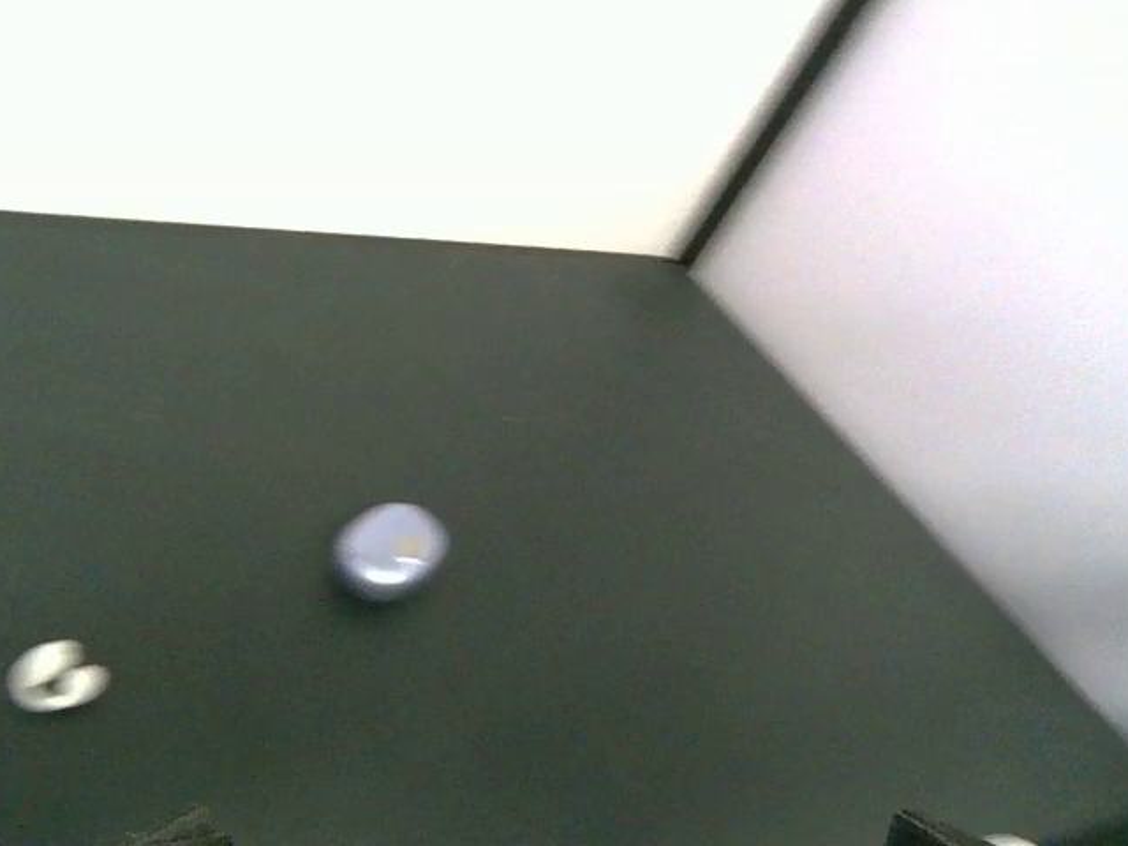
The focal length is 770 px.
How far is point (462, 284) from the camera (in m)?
0.679
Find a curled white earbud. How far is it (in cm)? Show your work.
Pixel: (53, 686)
Edge pixels: (50, 642), (64, 709)
Apparent span = √((64 − 50)² + (709 − 642)²) = 68 px
True span ≈ 2.8 cm
Depth = focal length × true span ÷ apparent span = 770 × 2.8 ÷ 68 = 31.7 cm
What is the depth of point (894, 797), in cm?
47.8
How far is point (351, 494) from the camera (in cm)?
45.8
